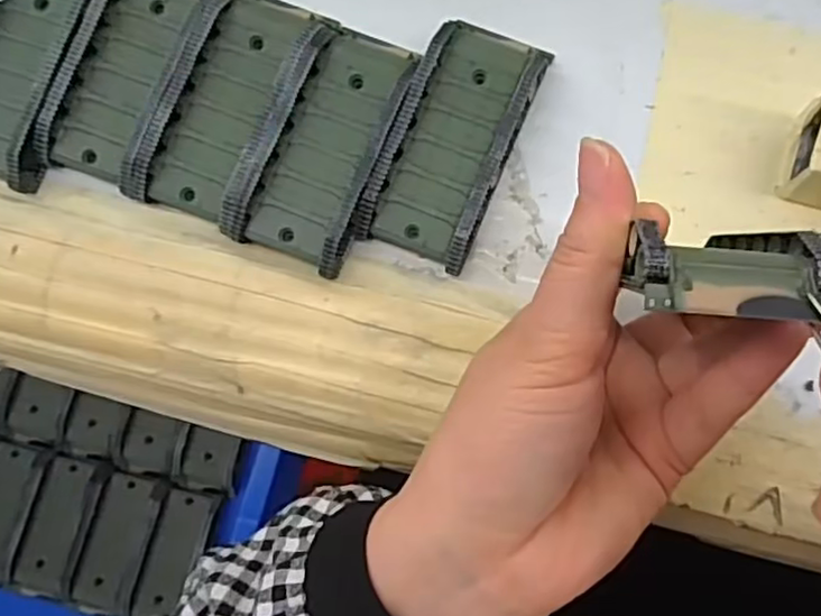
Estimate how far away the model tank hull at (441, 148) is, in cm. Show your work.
Edge pixels: (497, 35), (406, 251)
Real size ≈ 9.1 cm
Apparent size = √((497 − 406)² + (251 − 35)²) = 234 px
Focal length ≈ 720 px
Depth = focal length × real size ÷ apparent size = 720 × 9.1 ÷ 234 = 28.0 cm
